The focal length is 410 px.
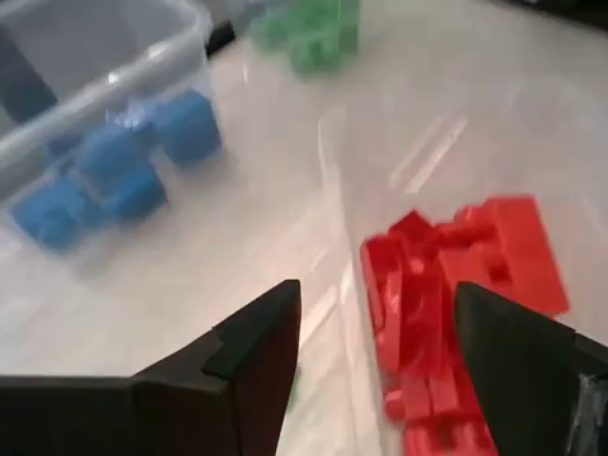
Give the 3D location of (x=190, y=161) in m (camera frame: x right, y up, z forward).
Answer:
(-0.125, 0.074, 0.465)

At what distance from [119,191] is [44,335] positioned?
14.5cm

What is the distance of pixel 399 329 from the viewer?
0.26 m

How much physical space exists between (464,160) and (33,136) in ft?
1.29

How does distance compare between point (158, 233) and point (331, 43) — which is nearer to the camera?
point (158, 233)

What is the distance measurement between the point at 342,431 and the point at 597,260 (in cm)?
27.5

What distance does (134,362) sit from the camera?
0.35 metres

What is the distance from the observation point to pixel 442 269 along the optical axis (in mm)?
285

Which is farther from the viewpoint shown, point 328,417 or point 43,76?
point 43,76

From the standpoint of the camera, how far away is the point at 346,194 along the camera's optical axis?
0.43 m

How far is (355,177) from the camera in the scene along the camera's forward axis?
1.449 ft

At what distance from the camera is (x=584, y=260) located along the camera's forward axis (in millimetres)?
358

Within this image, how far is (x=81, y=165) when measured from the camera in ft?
1.20

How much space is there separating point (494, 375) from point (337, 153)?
400 mm

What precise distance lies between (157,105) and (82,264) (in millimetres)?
171

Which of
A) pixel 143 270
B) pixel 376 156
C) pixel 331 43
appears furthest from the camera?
pixel 331 43

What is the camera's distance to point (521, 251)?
0.957ft

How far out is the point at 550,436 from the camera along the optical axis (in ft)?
0.21

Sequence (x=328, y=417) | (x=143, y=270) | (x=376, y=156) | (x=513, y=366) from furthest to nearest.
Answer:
1. (x=376, y=156)
2. (x=143, y=270)
3. (x=328, y=417)
4. (x=513, y=366)

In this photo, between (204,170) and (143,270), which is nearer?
(143,270)

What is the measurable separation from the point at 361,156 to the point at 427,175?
7.6 cm

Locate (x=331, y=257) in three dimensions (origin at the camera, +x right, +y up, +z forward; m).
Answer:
(0.026, -0.028, 0.389)

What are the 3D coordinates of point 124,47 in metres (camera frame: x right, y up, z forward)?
(-0.205, 0.208, 0.485)
